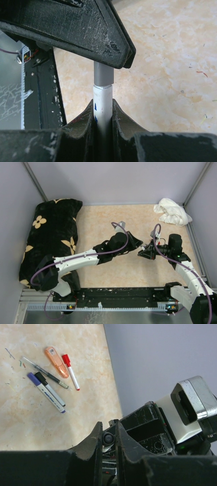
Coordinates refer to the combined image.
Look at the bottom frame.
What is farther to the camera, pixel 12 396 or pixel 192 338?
pixel 192 338

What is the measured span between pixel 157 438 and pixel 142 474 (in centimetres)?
13.7

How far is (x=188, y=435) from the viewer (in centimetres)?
16.8

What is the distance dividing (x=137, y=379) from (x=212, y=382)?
272 millimetres

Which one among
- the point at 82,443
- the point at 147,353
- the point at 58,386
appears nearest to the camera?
the point at 82,443

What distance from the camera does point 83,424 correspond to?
1.442 feet

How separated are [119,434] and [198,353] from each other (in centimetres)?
52.7

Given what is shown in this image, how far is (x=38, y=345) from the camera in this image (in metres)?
0.344

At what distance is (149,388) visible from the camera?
2.007 feet

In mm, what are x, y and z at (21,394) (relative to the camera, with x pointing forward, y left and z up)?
(305, 181, 22)

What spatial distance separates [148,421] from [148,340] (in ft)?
1.616

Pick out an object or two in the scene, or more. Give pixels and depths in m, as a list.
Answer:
- orange highlighter (55,358): 0.366 m
- purple-capped pen (44,391): 0.338 m
- red-capped pen (70,371): 0.409 m

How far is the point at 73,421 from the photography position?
41.1cm

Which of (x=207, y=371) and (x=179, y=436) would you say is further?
(x=207, y=371)

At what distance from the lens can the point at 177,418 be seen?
172 mm

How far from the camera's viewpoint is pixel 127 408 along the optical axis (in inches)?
26.86

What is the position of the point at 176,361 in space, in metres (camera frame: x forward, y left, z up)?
(0.532, -0.250, 0.162)

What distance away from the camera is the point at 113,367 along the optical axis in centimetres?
63.7
